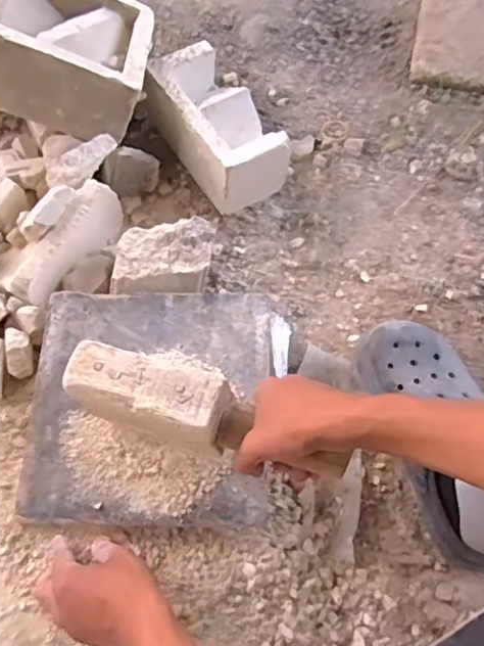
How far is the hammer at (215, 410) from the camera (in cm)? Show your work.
Edges: (62, 374), (351, 456)
True span across the view ≈ 25.4 cm
Apparent span = √((351 − 62)² + (456 − 374)²) = 300 px
Focal length ≈ 610 px
Depth = focal length × true span / apparent span = 610 × 25.4 / 300 = 51.6 cm
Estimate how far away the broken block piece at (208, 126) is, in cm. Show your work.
Edges: (162, 56), (269, 197)
True span across the view ≈ 23.6 cm
Apparent span = √((269 − 162)² + (197 − 56)²) = 177 px
Depth = focal length × true span / apparent span = 610 × 23.6 / 177 = 81.3 cm
